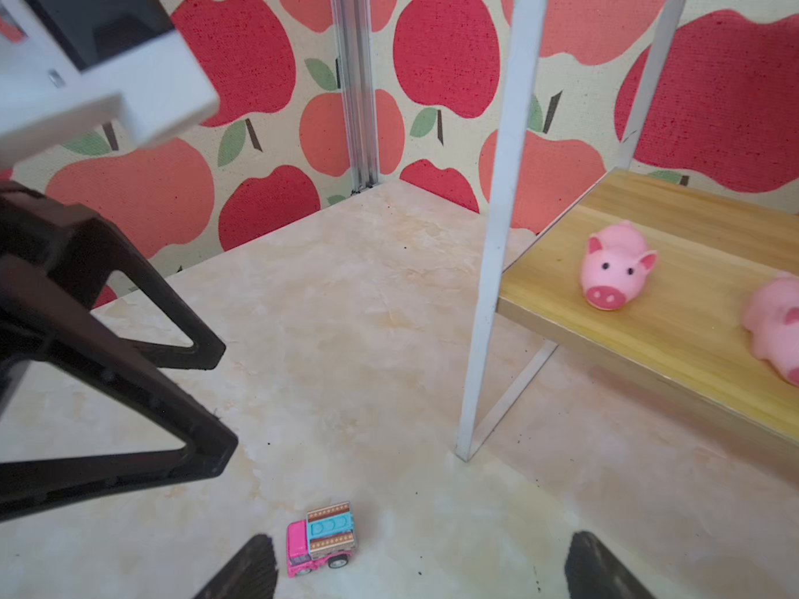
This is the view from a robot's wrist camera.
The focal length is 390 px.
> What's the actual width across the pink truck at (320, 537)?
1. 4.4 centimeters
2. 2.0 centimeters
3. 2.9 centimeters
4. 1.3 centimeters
1
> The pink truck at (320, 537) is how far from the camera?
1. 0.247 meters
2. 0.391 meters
1
